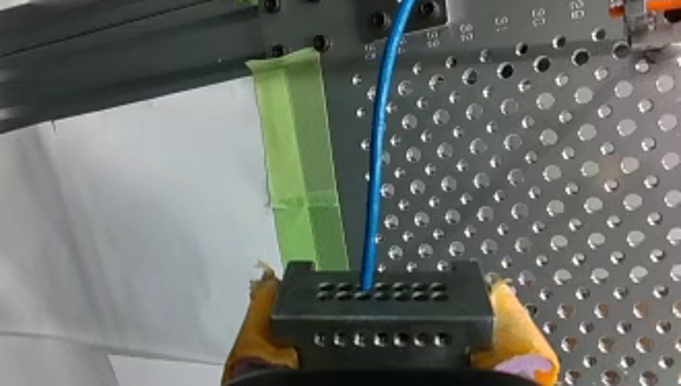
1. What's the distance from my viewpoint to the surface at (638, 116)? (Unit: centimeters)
32.4
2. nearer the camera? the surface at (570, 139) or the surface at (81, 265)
surface at (570, 139)
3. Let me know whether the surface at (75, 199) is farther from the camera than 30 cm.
yep
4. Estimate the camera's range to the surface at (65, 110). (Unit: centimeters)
50.5
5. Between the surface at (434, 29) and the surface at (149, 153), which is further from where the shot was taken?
surface at (149, 153)
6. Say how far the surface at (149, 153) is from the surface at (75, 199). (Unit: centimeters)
9.0
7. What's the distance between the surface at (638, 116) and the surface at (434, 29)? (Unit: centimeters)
12.3
